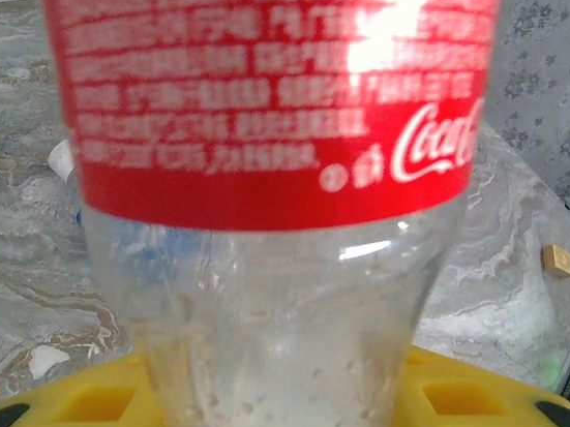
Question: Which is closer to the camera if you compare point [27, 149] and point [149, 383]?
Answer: Point [149, 383].

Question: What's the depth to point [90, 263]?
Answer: Approx. 28.3 centimetres.

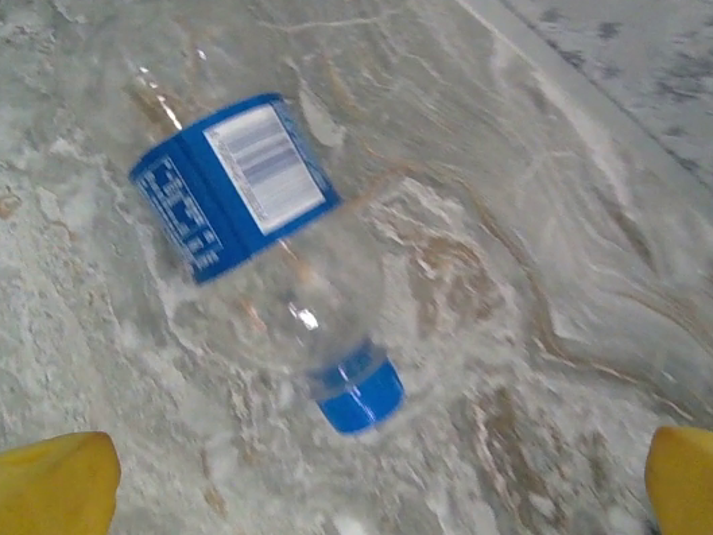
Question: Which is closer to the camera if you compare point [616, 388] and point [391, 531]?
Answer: Point [391, 531].

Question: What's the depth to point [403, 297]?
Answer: Approx. 23.7 centimetres.

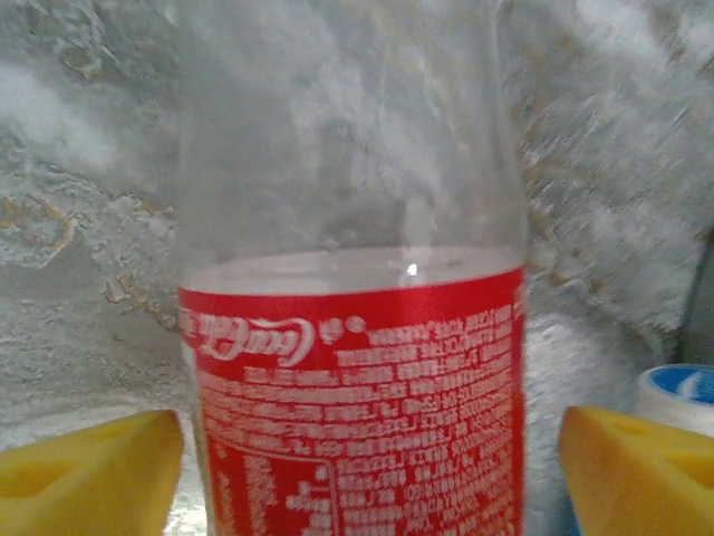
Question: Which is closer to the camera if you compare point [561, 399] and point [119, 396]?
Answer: Point [119, 396].

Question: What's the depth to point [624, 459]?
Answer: Approx. 7.1 centimetres.

